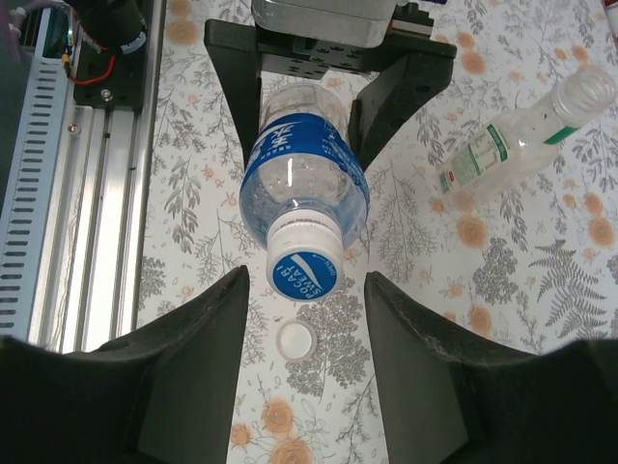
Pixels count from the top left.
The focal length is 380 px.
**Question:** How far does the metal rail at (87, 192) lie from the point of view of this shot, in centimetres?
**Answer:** about 39.4 centimetres

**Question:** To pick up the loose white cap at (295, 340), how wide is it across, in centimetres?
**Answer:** about 4.1 centimetres

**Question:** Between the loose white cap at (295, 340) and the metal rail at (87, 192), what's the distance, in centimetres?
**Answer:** about 26.6 centimetres

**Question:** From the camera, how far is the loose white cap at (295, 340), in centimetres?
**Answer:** about 38.9 centimetres

